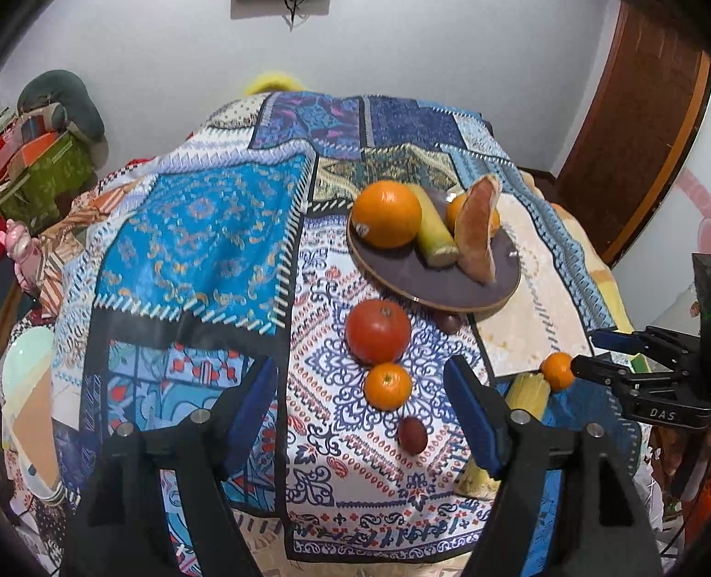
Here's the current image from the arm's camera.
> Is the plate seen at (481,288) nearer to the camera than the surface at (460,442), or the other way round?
surface at (460,442)
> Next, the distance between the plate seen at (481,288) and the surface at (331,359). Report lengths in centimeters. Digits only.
16.4
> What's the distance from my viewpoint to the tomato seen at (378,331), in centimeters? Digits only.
19.2
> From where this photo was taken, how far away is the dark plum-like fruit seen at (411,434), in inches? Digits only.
6.7
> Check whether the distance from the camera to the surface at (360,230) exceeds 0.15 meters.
Yes.
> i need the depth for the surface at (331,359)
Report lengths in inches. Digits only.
8.3
